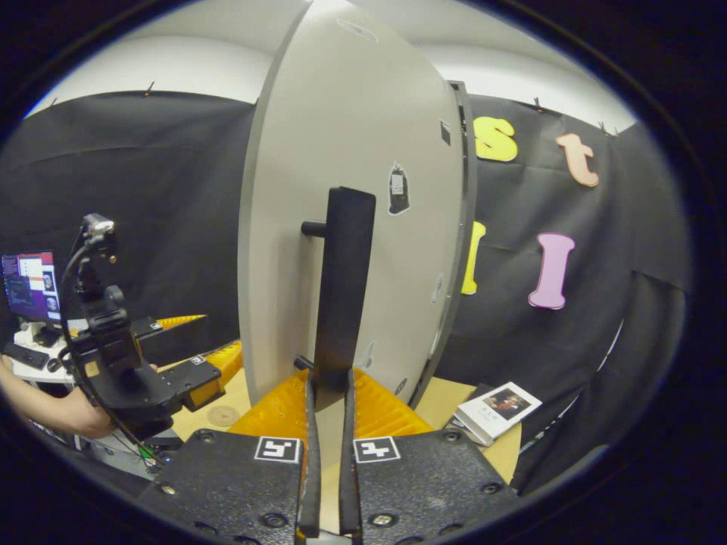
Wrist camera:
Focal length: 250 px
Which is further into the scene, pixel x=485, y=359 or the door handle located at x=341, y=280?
Pixel x=485, y=359.
